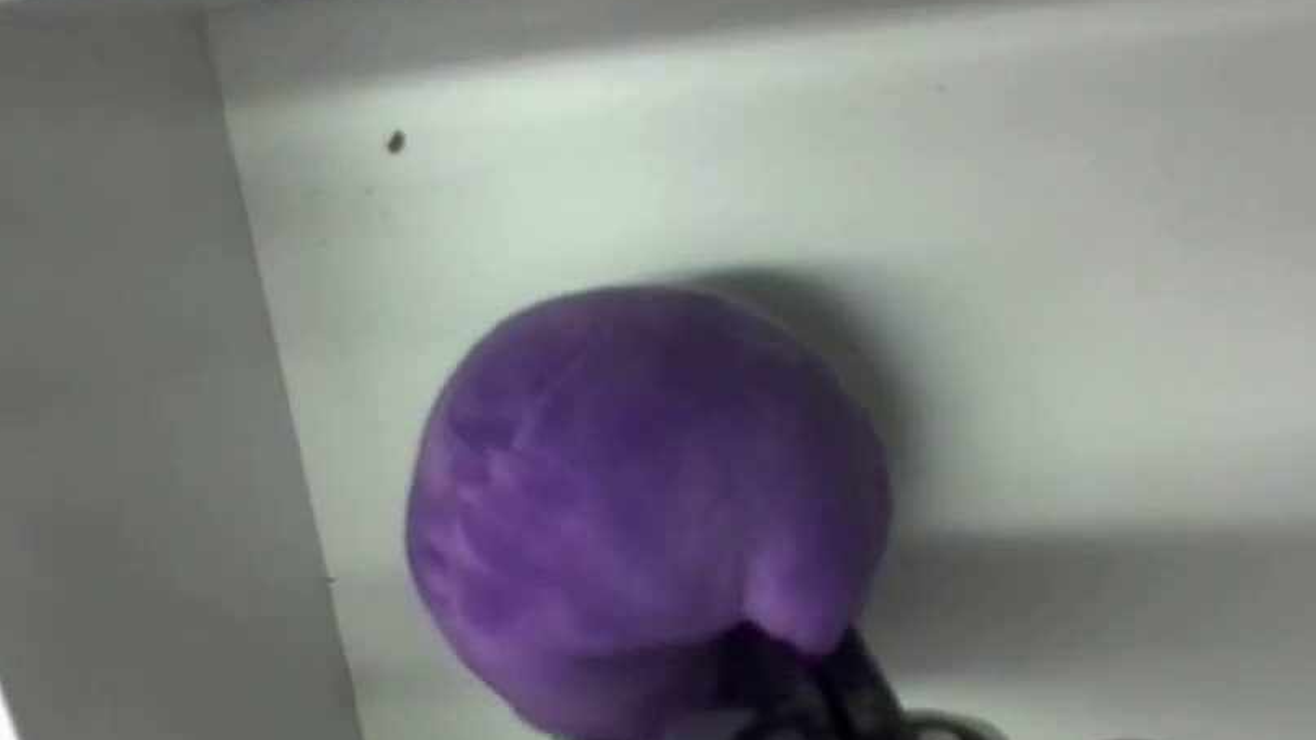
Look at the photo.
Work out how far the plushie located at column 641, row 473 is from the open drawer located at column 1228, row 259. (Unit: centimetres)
10.4 cm
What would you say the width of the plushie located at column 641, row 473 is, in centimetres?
6.2 cm
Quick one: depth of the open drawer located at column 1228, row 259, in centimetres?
18.2 cm
